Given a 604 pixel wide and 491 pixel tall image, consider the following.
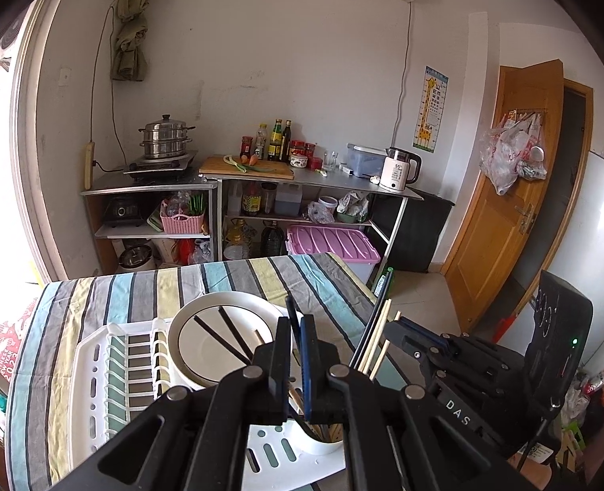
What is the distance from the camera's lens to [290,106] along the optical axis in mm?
1320

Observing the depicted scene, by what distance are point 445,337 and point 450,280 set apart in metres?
2.06

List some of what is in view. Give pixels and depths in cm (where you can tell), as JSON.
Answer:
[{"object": "white plate", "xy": [201, 354], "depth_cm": 25.1}, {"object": "black chopstick", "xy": [292, 312]}, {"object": "white dish rack", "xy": [99, 368], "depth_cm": 23.1}]

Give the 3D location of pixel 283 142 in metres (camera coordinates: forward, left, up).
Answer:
(1.377, 0.108, 0.621)

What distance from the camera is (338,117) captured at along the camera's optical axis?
1.41 m

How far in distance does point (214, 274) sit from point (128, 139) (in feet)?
4.41

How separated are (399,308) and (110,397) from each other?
162.7 centimetres

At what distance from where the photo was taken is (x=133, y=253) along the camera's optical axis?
119.7cm

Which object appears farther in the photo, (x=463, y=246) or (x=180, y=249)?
(x=463, y=246)

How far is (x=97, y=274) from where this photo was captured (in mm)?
1019

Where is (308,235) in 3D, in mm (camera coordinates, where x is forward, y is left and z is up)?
(1510, -42, 62)

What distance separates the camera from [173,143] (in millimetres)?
1020

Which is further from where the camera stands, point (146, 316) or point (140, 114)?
point (140, 114)

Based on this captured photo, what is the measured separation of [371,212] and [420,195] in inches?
16.21

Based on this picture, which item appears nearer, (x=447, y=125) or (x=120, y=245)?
(x=120, y=245)

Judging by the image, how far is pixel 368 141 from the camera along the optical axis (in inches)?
59.90

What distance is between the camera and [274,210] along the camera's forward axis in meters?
1.51

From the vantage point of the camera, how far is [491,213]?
1378mm
